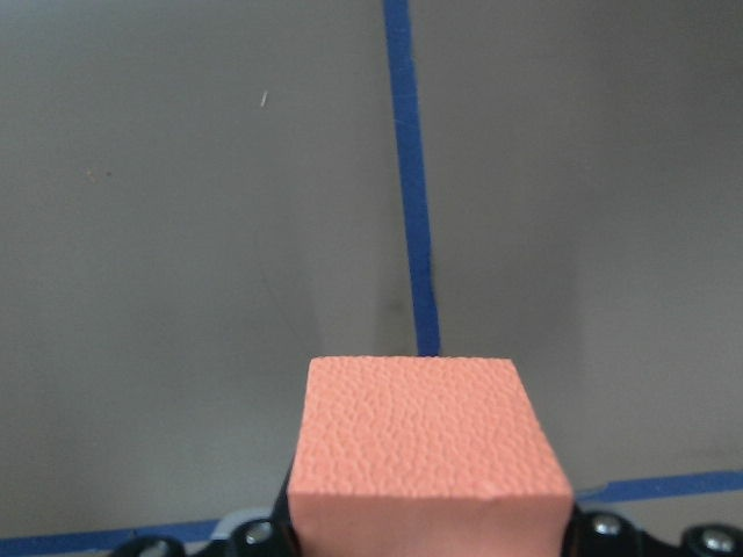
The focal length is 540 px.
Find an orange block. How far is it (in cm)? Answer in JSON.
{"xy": [424, 458], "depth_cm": 11.4}
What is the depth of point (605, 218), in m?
0.215
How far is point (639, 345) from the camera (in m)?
0.221
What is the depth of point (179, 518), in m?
0.235
